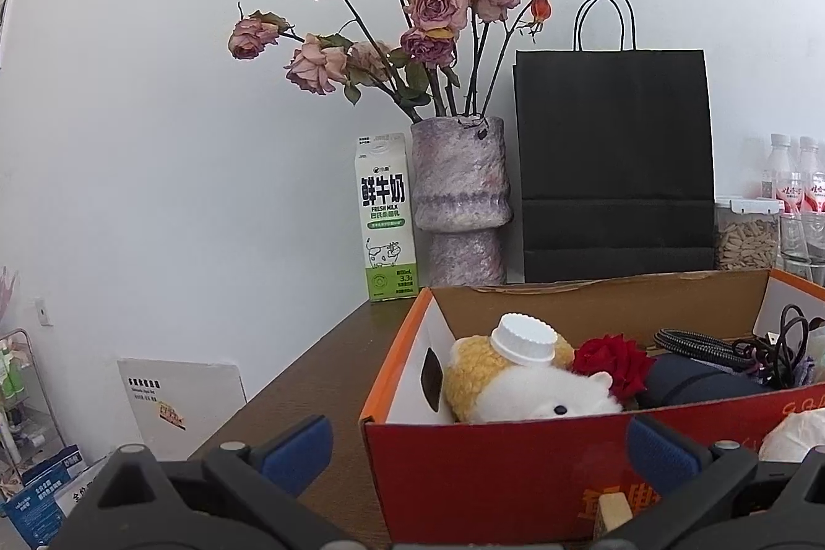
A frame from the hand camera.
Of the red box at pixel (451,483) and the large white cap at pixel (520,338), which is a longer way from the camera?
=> large white cap
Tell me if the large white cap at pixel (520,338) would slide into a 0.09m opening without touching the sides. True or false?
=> True
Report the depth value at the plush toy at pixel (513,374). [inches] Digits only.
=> 10.3
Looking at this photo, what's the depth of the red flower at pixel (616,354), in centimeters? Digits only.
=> 28.1
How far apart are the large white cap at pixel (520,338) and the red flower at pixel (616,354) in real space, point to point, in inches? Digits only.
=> 2.5
